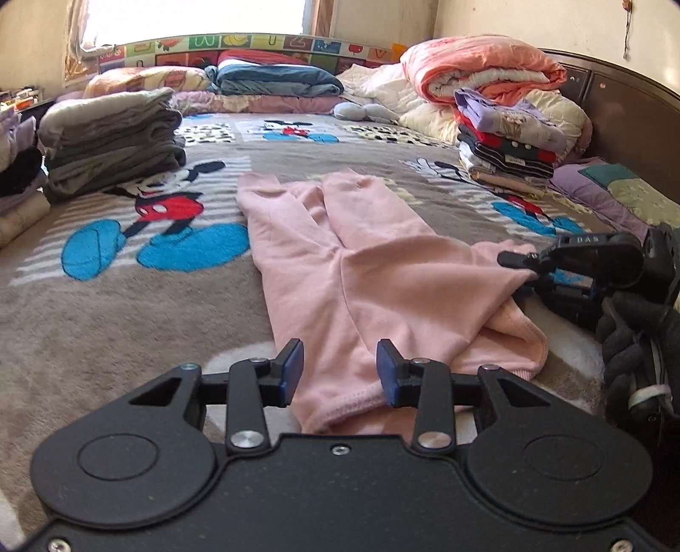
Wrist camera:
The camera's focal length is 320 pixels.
**Question:** Depth reading at point (477, 163) in mm? Use a full sentence.
**Answer:** Looking through the camera, point (477, 163) is about 588mm away.

**Question:** Not the pixel distance, the real one: how far is point (89, 357) from the bed at (127, 297) in mm? Use a full sentence.
**Answer:** The estimated distance from the bed at (127, 297) to point (89, 357) is 61mm.

**Question:** depth from camera for point (89, 357)
(Unit: mm) Use a full sentence.
**Answer:** Point (89, 357) appears at a camera distance of 151mm.

**Question:** I want to know how far point (314, 403) is from point (411, 18). (Unit: mm) Use a full sentence.
**Answer:** The 3D distance between point (314, 403) and point (411, 18) comes to 2243mm.

**Question:** Based on this photo, what's the distance between point (355, 409) and point (436, 28) in mm? Use a full sentence.
**Answer:** The vector from point (355, 409) to point (436, 28) has a length of 2311mm.

